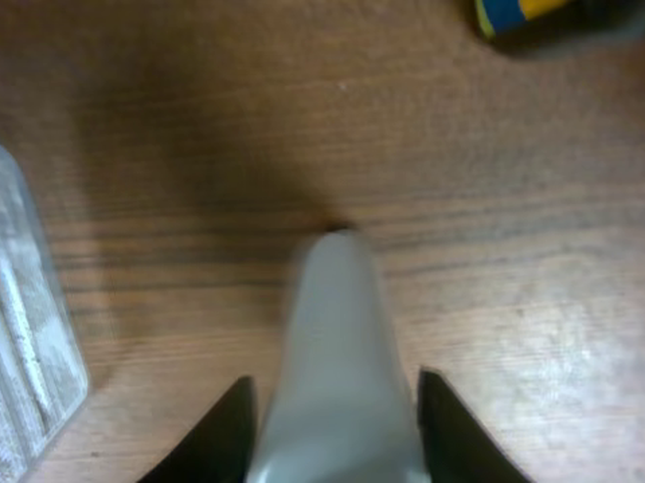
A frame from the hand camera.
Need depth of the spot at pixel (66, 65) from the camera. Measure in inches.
about 6 inches
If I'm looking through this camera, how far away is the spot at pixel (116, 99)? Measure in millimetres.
about 144 millimetres
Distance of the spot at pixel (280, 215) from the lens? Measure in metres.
about 0.15 metres
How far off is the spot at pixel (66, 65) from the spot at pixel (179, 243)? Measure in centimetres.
about 7 centimetres
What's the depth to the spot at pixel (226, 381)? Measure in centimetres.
about 17 centimetres
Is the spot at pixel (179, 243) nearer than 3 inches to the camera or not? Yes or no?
no
